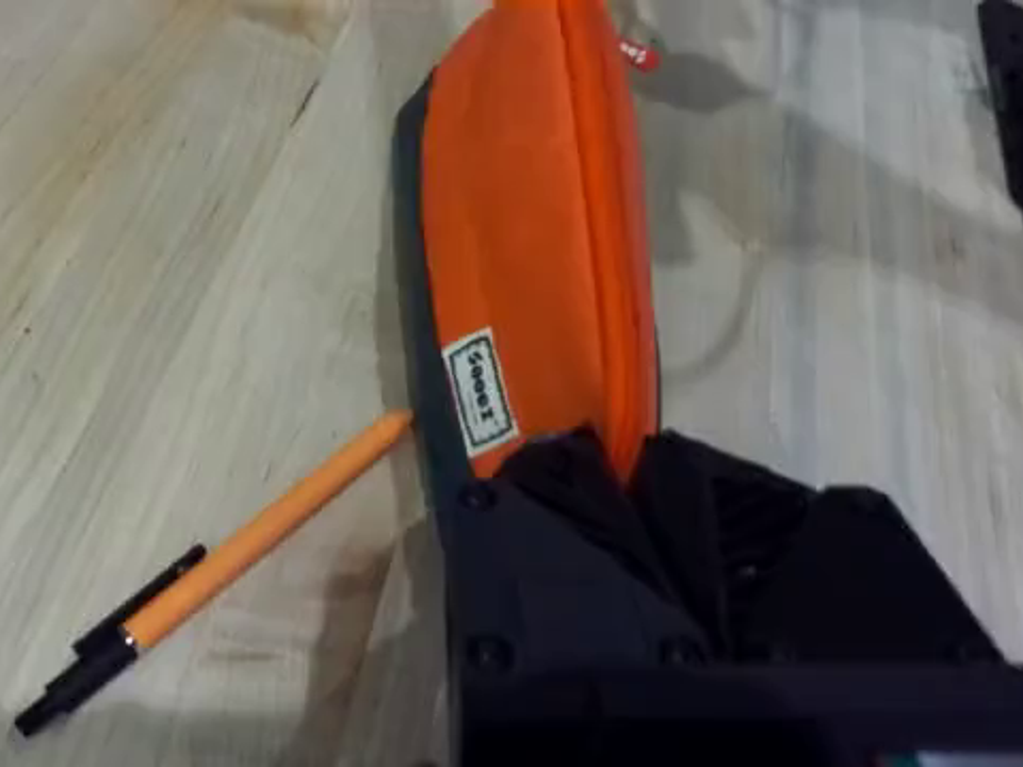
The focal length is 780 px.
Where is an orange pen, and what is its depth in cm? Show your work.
Location: (261, 535)
Opposite edges: (15, 725), (404, 410)
Size in the image = sqrt((404 - 15)**2 + (725 - 410)**2) = 501 px
True size ~ 14.3 cm
Depth = focal length * true size / size in the image = 780 * 14.3 / 501 = 22.3 cm
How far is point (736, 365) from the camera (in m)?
0.332
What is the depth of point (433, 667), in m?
0.241
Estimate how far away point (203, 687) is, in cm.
22.1
